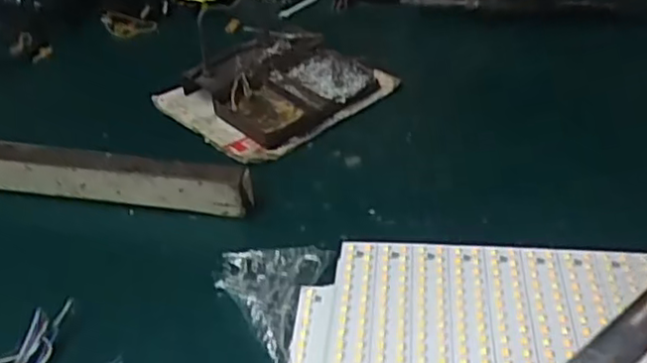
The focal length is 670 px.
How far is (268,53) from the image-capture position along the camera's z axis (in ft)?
1.714

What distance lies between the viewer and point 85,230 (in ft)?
1.431

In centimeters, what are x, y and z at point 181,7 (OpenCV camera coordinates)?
(-13.2, -16.1, 62.3)

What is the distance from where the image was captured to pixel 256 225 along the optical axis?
1.346 ft

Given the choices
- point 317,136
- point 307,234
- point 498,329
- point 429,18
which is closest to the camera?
point 498,329

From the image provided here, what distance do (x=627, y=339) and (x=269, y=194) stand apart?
0.892ft

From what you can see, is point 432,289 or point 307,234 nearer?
point 432,289

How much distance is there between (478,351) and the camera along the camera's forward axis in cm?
29.6

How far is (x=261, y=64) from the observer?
1.640ft

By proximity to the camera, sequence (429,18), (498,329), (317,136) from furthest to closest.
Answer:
(429,18) → (317,136) → (498,329)

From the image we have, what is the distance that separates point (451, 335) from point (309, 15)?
38.9cm

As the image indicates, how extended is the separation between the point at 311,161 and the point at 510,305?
181 mm

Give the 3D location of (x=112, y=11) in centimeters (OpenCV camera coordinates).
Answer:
(-19.4, -15.6, 61.9)

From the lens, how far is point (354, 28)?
582 millimetres

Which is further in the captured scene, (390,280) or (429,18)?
(429,18)

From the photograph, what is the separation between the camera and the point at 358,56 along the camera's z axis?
0.550 meters

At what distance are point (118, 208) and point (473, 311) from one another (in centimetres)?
23.0

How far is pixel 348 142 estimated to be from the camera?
46.7 centimetres

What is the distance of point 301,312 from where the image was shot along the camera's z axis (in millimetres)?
347

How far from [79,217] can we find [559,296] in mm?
292

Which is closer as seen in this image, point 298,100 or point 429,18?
point 298,100

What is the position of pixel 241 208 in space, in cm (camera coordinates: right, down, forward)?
(-4.9, 1.6, 40.5)

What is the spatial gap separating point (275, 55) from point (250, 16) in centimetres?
8.9
